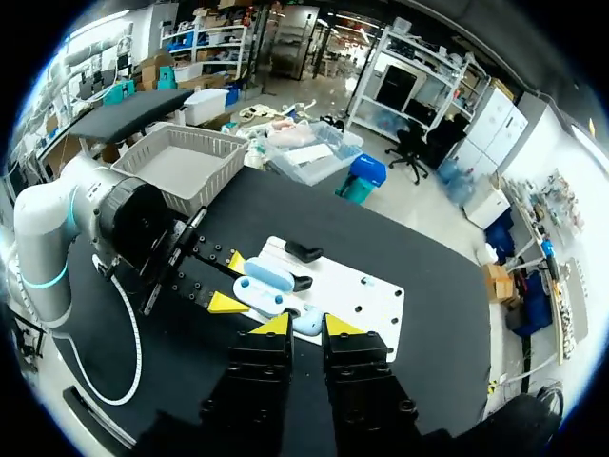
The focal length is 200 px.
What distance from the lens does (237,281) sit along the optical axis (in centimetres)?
17.0

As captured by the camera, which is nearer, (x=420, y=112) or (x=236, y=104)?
(x=420, y=112)

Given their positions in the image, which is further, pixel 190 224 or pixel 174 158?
pixel 174 158

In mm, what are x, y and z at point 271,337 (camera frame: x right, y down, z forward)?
(-16, 43, 79)

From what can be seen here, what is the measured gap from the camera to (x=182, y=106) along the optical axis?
93.8cm

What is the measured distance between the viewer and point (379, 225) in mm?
487

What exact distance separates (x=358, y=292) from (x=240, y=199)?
12.76 inches

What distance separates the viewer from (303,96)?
3.185 metres

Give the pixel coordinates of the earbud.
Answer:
(307, 320)

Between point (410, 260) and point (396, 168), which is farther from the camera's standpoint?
point (396, 168)

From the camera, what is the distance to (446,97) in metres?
1.824

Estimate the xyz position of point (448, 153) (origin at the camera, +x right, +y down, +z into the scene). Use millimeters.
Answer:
(2144, -1310, 2328)

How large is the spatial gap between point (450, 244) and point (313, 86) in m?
4.504

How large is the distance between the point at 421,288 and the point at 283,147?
0.745m

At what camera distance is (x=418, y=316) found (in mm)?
361

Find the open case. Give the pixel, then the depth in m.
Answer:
(266, 275), 0.171 m

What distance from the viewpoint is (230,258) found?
18.1 cm

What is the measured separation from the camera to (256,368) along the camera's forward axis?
65 mm

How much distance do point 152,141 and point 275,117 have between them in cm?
83.1
